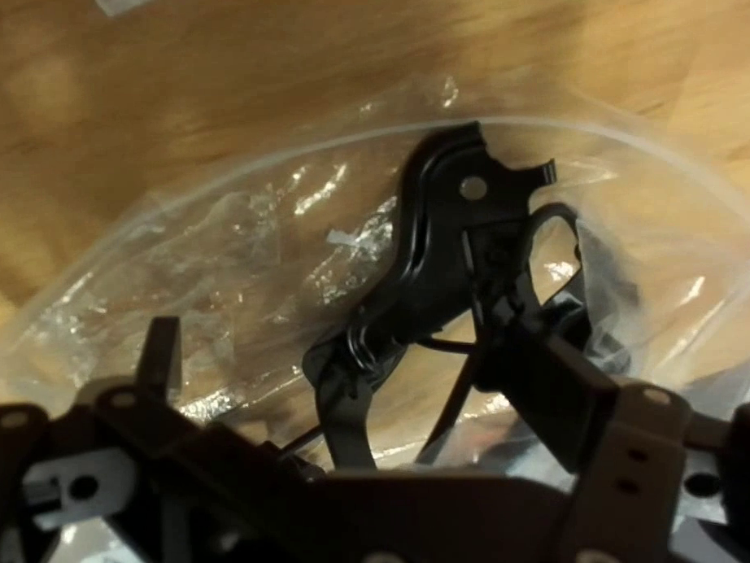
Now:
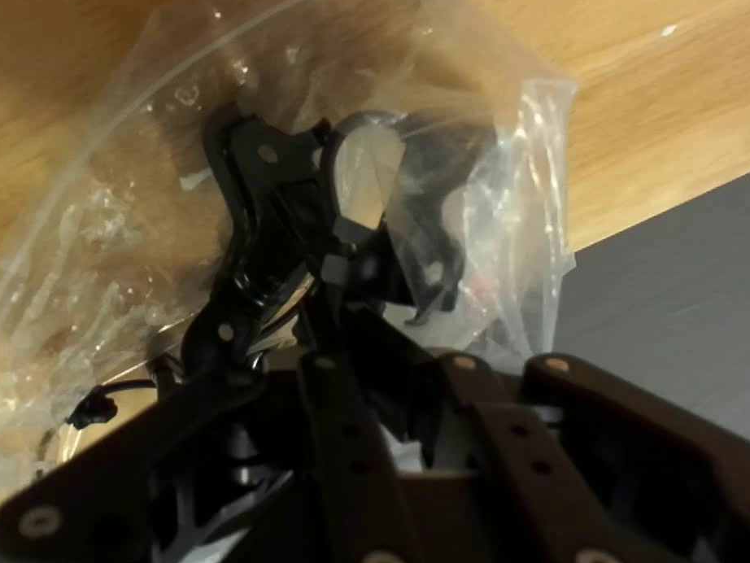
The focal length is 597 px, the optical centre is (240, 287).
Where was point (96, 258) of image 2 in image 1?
hidden
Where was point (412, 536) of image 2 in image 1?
on the gripper
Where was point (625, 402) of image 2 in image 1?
on the gripper
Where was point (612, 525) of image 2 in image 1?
on the gripper
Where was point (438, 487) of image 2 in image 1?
on the gripper
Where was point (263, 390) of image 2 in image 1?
on the gripper
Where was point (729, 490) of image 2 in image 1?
on the gripper
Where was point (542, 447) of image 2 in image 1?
on the gripper
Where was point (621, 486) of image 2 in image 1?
on the gripper
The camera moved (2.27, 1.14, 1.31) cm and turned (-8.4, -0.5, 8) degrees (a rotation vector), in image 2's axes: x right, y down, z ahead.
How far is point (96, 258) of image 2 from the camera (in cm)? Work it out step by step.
In image 1: hidden, so can't triangulate
Depth ≈ 20.9 cm
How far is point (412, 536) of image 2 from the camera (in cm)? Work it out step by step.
In image 1: it moves with the camera, so can't triangulate
Depth ≈ 7.3 cm
